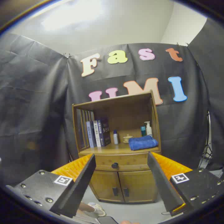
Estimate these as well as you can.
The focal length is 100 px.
In terms of distance to the camera, which is greater: the white pump bottle located at column 149, row 128 or the closed drawer located at column 122, row 160?
In terms of distance to the camera, between the white pump bottle located at column 149, row 128 and the closed drawer located at column 122, row 160 the larger belongs to the white pump bottle.
Estimate depth: the small spray bottle located at column 115, row 136.
In this image, the depth of the small spray bottle located at column 115, row 136 is roughly 32.5 in.
What is the range offset of the surface at column 42, row 89 behind the folded blue towel located at column 143, row 143?
The depth of the surface at column 42, row 89 minus the depth of the folded blue towel located at column 143, row 143 comes out to 7.6 in.
What's the camera depth reading for the surface at column 61, row 77?
The camera sees the surface at column 61, row 77 at a depth of 41.1 in.
